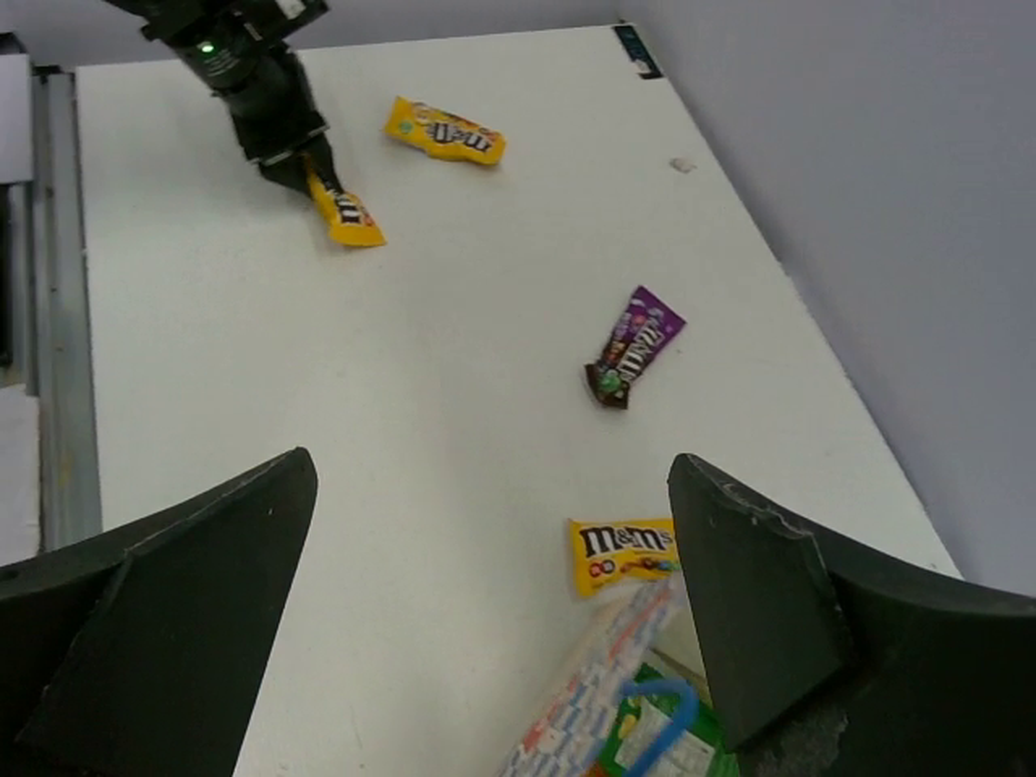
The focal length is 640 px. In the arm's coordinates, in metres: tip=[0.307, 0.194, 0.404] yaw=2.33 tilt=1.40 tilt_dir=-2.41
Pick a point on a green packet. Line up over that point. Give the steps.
Green packet: at (688, 748)
Spot straight below the gripper: (424, 662)
Offset right in the picture ≈ 0.192 m
Offset up in the picture ≈ -0.056 m
Picture right, in the arm's axes = (cos(yaw), sin(yaw)) = (cos(2.33), sin(2.33)) = (-0.688, 0.725)
Picture up, in the arm's axes = (-sin(yaw), cos(yaw)) = (-0.725, -0.688)
Move = offset right × picture right + offset up × picture up = 0.192 × (-0.688, 0.725) + (-0.056) × (-0.725, -0.688) = (-0.091, 0.178) m
Goal = tip + move = (0.307, 0.194) + (-0.091, 0.178) = (0.216, 0.372) m
Length of the move = √((-0.091)² + 0.178²) = 0.200 m
Lined up before moving (within 0.02 m)? 0.200 ≥ 0.02, so no
